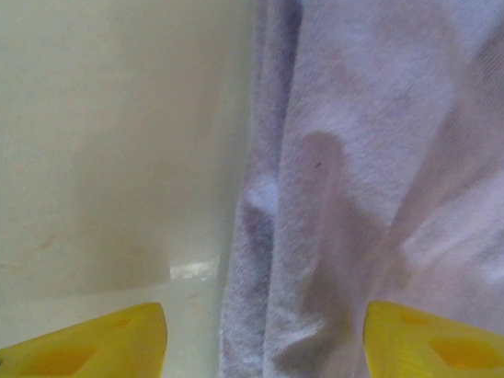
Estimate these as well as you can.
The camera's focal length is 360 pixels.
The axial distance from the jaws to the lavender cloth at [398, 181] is 0.6 cm.
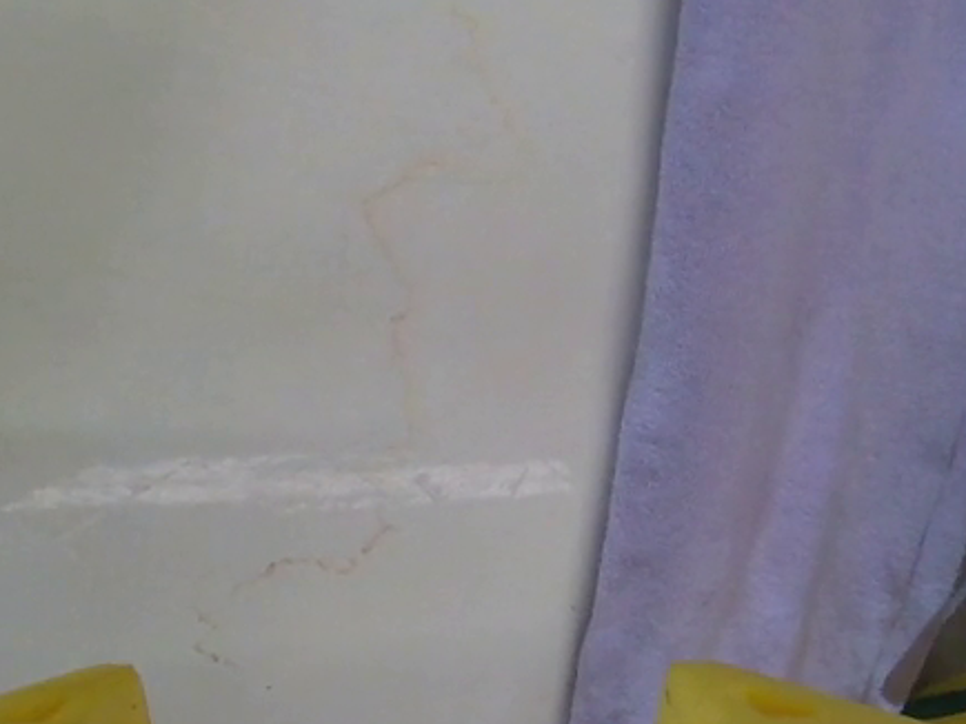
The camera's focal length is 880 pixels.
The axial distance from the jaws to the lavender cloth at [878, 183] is 8.6 cm.
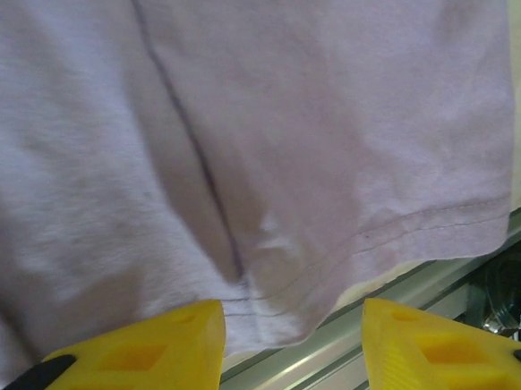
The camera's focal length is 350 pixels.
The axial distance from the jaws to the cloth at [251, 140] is 2.1 cm.
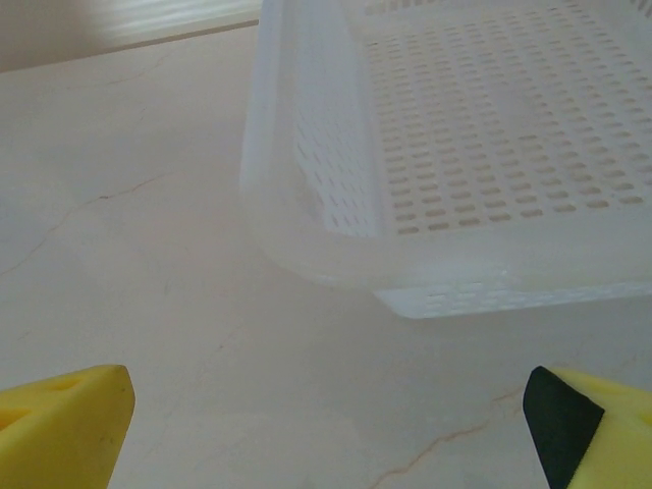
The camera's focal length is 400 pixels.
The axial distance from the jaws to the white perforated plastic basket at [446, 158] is 17.1 cm.
